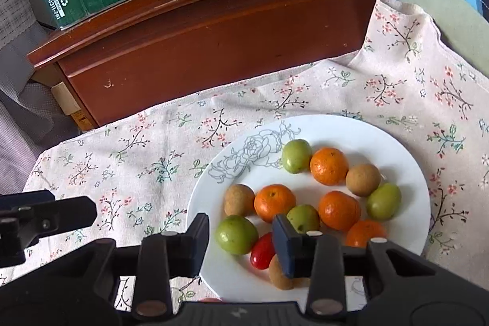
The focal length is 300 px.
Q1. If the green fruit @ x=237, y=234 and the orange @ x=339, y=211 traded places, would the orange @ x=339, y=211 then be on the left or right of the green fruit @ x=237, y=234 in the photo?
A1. left

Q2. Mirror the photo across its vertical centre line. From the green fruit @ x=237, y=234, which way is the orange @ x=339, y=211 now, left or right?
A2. left

